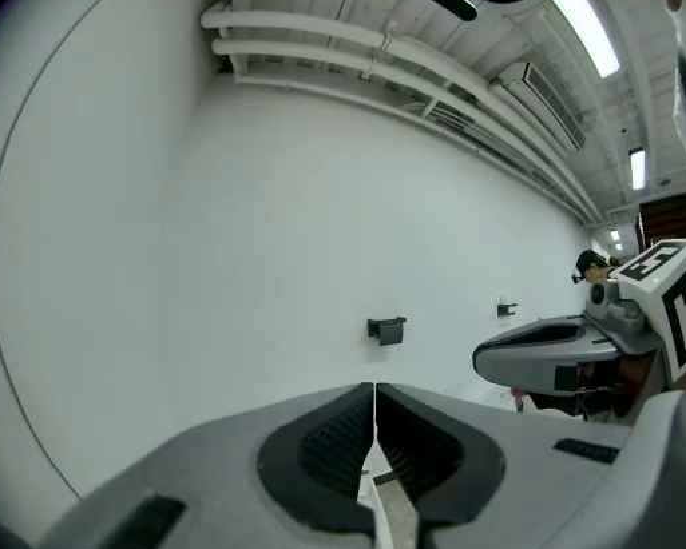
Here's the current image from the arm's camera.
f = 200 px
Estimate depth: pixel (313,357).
Looks like 92.8 centimeters.
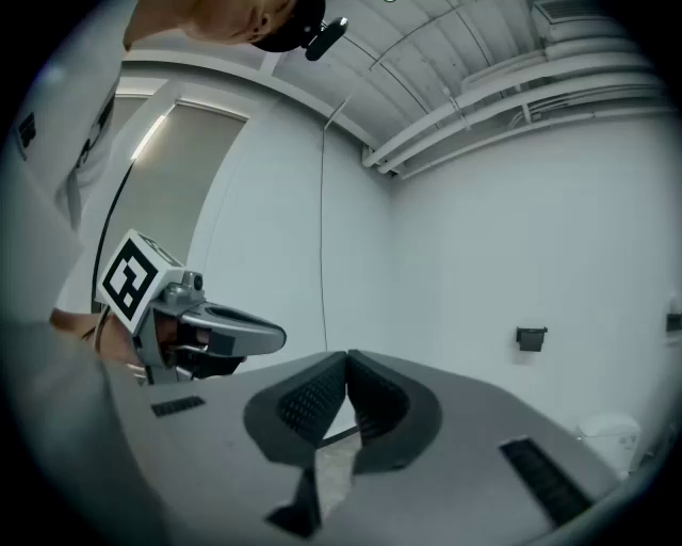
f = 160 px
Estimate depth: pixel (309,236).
Looks like 101.3 centimeters.
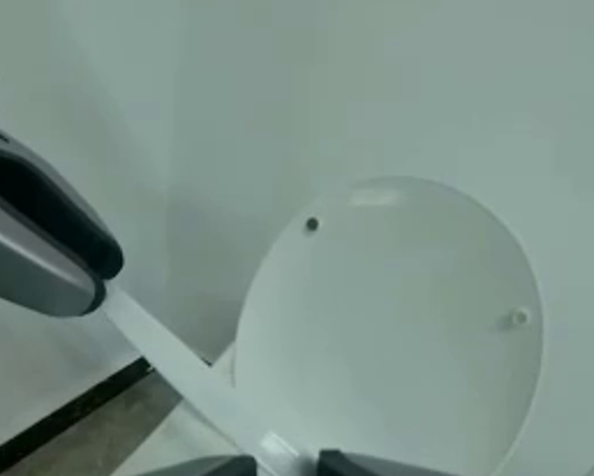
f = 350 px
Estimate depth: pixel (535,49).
Looks like 47.8 centimeters.
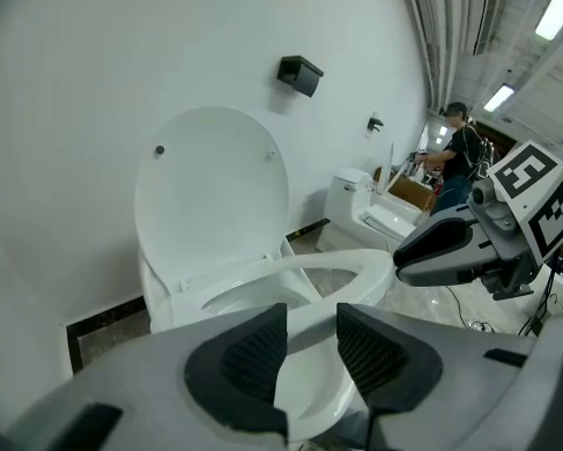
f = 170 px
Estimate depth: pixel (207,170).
Looks like 36.0 centimeters.
